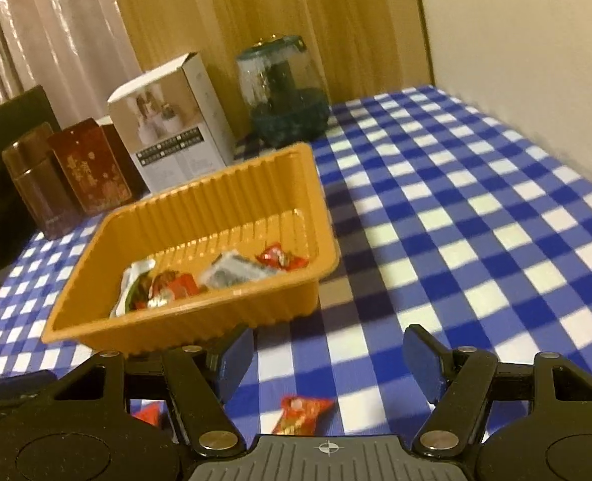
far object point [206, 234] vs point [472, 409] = point [206, 234]
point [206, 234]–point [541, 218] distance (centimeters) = 36
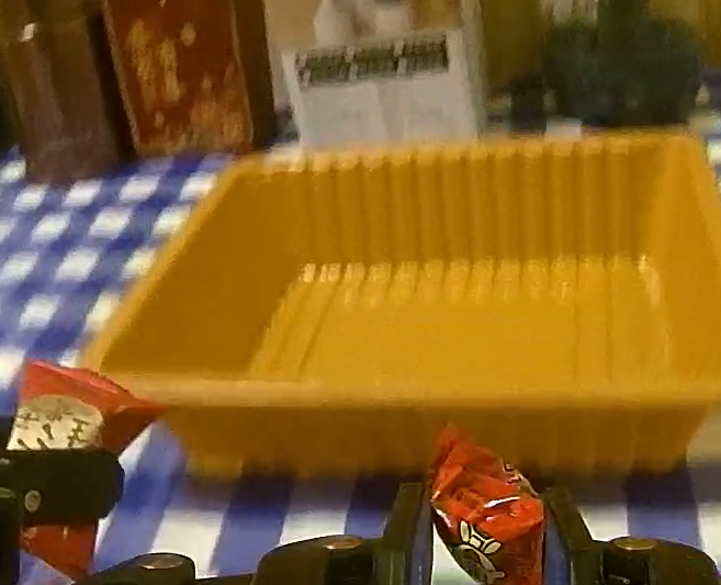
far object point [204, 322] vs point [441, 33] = point [441, 33]
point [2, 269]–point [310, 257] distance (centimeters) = 24
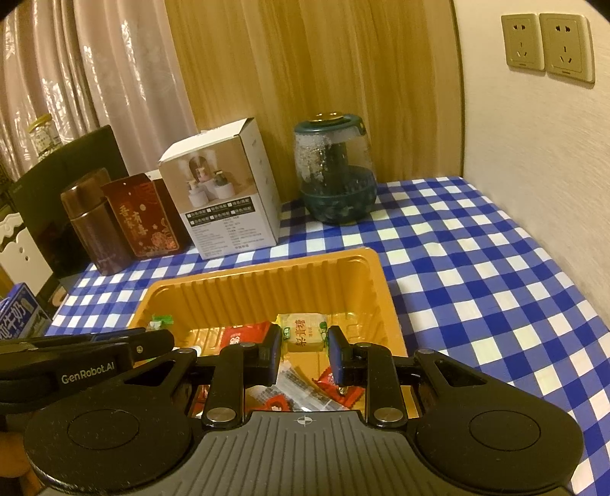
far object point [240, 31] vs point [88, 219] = point [88, 219]
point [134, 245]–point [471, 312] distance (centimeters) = 55
